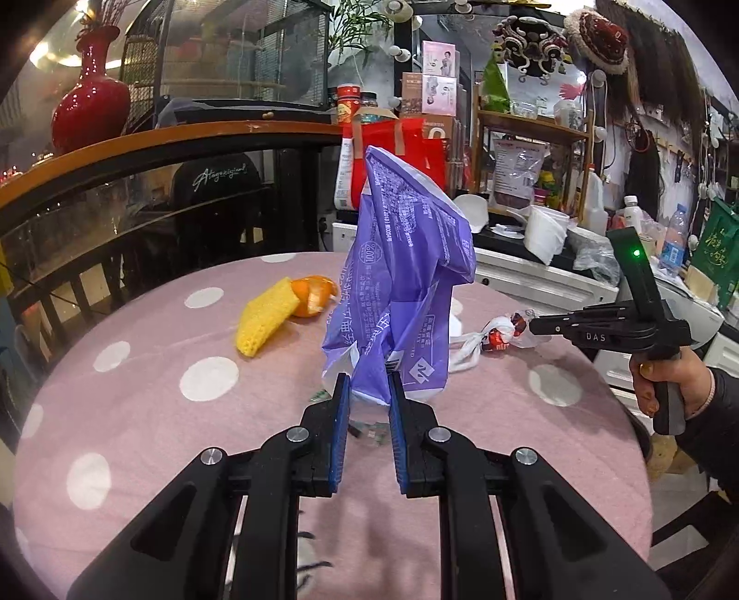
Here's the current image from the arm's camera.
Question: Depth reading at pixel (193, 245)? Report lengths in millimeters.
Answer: 1018 mm

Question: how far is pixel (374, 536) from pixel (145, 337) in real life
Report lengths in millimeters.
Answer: 384 mm

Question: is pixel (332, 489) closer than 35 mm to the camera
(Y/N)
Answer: N

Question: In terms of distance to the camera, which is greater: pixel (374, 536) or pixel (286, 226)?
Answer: pixel (286, 226)

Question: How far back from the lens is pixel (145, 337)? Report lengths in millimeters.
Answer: 312 mm

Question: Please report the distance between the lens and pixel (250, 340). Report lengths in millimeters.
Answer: 287 mm

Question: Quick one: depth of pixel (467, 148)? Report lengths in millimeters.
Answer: 880 mm

